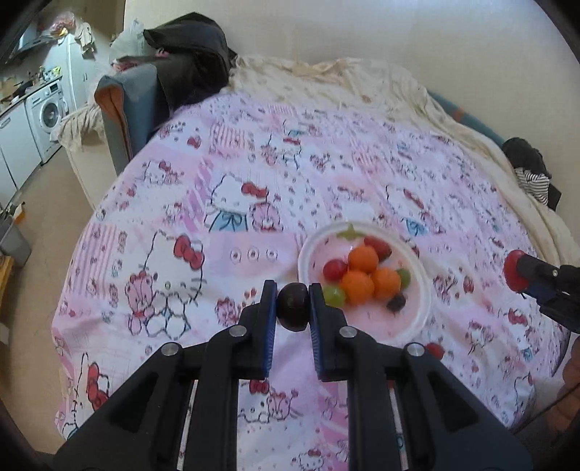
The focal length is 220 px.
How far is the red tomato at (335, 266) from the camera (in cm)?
27.7
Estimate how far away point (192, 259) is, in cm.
24.1
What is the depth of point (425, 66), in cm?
100.9
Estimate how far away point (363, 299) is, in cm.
24.5
